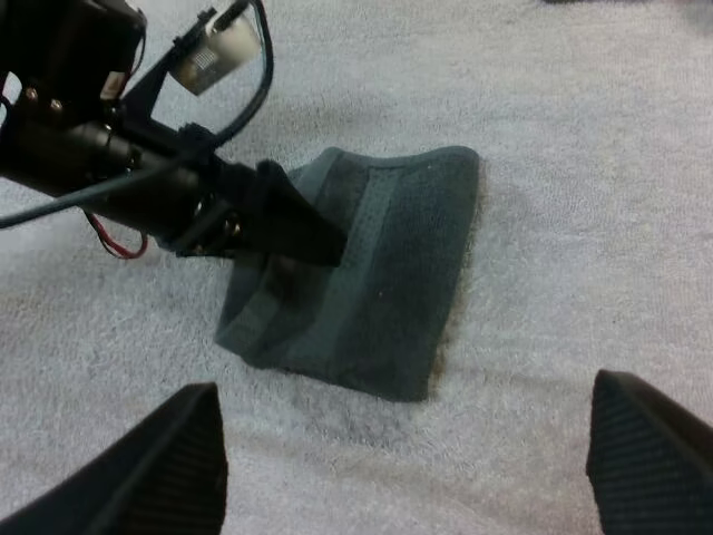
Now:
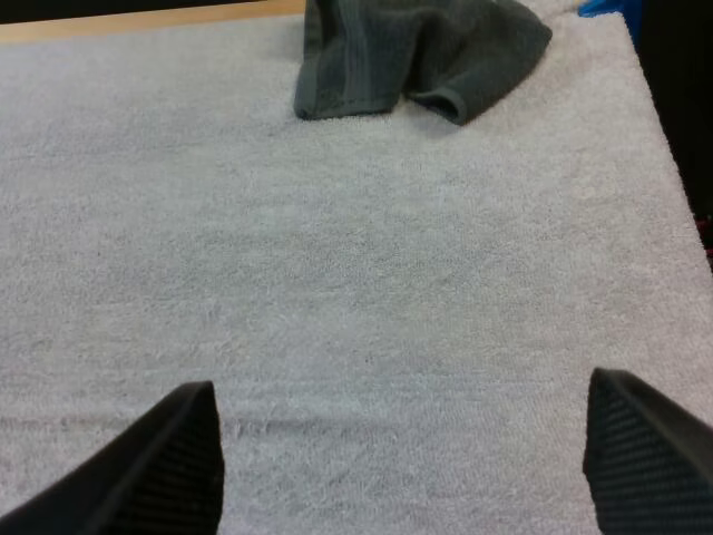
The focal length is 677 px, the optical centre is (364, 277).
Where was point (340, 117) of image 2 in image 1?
[591, 1]
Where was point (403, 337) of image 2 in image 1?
[656, 299]
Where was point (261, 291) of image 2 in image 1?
[501, 227]
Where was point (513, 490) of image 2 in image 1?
out of view
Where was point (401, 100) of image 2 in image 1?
out of view
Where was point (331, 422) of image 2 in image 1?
[575, 384]
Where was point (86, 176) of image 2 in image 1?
[316, 71]
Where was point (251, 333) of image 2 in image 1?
[492, 276]
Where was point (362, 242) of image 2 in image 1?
[613, 176]
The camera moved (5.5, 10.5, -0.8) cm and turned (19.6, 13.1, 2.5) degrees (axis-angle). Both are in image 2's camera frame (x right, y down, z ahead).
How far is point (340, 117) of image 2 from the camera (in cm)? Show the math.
In image 1: (591, 1)
Lens distortion: small
Corrected for the turn = (591, 1) rotated by (-19.6, -13.1, -2.5) degrees = (411, 248)
Disparity in y = 248 − 117 = 131 px
Pixels from centre = 248 − 277 = -29 px
Depth = (focal length × move down − pixels from centre × move ahead) ÷ disparity = (677 × 10.5 − (-29) × (-0.8)) ÷ 131 = (7108.5 − 23.2) ÷ 131 = 7085.3 ÷ 131 = 54.1 cm
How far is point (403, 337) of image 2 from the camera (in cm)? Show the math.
In image 1: (656, 299)
Lens distortion: small
Corrected for the turn = (656, 299) rotated by (-19.6, -13.1, -2.5) degrees = (504, 524)
Disparity in y = 524 − 337 = 187 px
Pixels from centre = 524 − 277 = 247 px
Depth = (focal length × move down − pixels from centre × move ahead) ÷ disparity = (677 × 10.5 − 247 × (-0.8)) ÷ 187 = (7108.5 − (-197.6)) ÷ 187 = 7306.1 ÷ 187 = 39.1 cm
